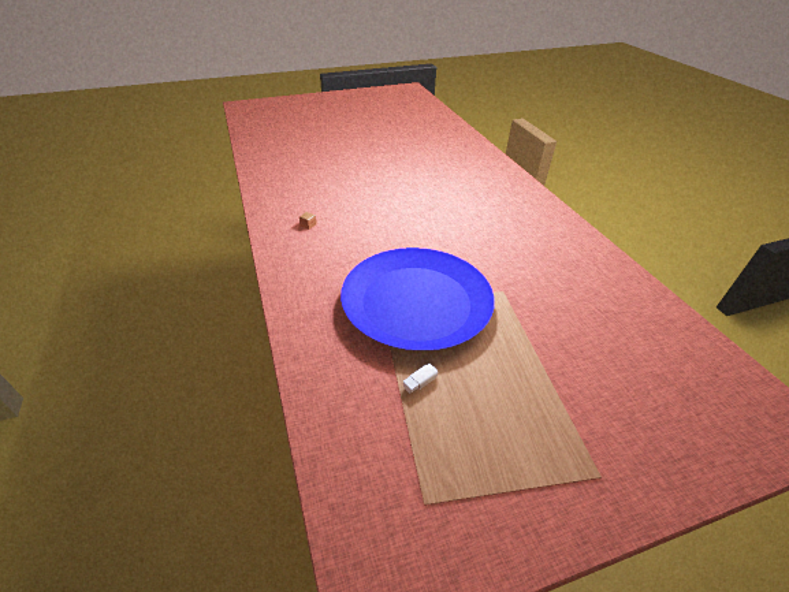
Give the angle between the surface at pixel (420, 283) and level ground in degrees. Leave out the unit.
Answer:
0
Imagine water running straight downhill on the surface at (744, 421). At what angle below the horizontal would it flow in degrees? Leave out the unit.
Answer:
0
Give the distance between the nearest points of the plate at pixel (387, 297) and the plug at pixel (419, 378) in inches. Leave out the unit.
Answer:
1
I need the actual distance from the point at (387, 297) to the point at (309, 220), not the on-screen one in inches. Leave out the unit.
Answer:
12
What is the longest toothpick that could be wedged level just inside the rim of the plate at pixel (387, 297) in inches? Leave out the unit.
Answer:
11
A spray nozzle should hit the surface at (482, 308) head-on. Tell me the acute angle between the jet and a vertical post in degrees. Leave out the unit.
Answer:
29
